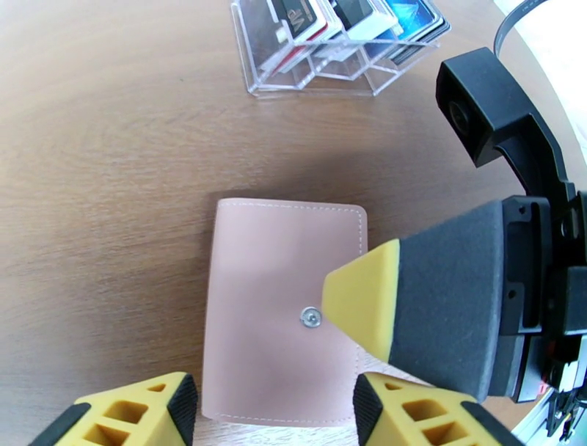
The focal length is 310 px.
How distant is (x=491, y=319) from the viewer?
0.06 meters

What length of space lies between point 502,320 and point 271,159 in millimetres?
141

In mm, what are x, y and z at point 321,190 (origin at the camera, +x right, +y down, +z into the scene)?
(23, -23, 174)

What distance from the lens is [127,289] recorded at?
140mm

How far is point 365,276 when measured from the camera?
0.299 feet

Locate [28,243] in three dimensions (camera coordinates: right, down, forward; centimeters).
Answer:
(-14.4, 0.7, 13.0)

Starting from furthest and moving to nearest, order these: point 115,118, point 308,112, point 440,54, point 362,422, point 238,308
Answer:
point 440,54, point 308,112, point 115,118, point 238,308, point 362,422

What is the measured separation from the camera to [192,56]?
0.581 ft

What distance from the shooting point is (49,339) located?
122mm

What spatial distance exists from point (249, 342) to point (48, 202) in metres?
0.14

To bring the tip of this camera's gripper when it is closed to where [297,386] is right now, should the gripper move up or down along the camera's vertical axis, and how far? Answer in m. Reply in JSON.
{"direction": "down", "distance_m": 0.018}

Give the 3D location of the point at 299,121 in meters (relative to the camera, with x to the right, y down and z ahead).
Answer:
(0.011, -0.067, 0.181)

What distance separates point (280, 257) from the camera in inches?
5.25

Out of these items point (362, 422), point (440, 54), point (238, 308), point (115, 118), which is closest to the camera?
point (362, 422)

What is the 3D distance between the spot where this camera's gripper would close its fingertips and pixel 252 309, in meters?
0.04

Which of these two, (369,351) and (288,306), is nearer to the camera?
(369,351)

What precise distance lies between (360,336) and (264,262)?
57 mm

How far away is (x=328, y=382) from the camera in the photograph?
4.77 inches

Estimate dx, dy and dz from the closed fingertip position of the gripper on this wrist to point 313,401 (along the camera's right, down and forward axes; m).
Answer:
(0.012, 0.026, 0.029)

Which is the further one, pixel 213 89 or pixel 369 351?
pixel 213 89

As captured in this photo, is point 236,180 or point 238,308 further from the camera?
point 236,180

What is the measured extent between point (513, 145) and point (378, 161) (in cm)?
9.5

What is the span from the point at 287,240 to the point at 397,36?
14.2 cm

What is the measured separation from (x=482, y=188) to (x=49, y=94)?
33.5 centimetres

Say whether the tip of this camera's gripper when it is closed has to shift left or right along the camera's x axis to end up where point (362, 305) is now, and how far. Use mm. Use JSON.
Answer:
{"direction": "right", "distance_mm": 22}

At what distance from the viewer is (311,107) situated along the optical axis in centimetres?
18.5

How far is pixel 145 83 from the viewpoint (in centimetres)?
16.6
